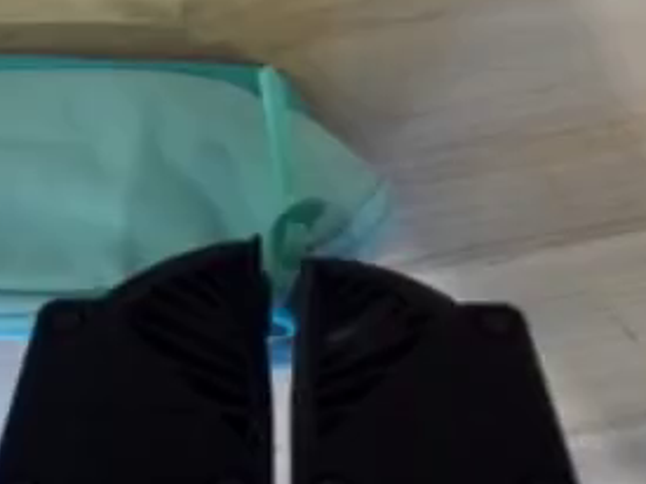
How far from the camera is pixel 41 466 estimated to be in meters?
0.112

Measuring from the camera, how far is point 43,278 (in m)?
0.209

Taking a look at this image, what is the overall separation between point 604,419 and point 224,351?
0.247 metres

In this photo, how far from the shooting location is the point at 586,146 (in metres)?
0.290

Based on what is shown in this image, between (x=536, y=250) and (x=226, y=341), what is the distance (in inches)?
7.36

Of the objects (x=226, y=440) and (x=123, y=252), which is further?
(x=123, y=252)

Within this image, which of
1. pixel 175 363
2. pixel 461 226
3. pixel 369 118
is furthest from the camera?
pixel 461 226

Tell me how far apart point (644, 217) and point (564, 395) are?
80 mm

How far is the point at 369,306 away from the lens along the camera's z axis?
0.154 meters

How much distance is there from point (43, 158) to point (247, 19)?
0.258 ft

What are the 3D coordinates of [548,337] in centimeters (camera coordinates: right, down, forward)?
(8.3, 3.5, 32.8)

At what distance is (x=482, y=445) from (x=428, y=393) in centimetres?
1.2

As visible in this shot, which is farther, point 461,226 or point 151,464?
point 461,226

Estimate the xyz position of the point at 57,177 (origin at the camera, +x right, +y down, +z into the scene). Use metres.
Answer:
(-0.069, -0.017, 0.220)

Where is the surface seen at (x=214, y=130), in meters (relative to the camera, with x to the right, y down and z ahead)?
(-0.030, -0.030, 0.231)

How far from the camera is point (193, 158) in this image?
22.7cm

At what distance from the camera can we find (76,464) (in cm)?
11.3

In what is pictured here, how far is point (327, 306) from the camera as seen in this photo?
15.5 cm

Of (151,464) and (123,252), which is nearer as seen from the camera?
(151,464)

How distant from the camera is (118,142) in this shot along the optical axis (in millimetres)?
225

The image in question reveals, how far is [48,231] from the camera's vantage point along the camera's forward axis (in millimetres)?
214

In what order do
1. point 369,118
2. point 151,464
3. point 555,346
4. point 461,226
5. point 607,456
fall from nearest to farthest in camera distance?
point 151,464 → point 369,118 → point 461,226 → point 555,346 → point 607,456

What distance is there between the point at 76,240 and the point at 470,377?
0.118 metres
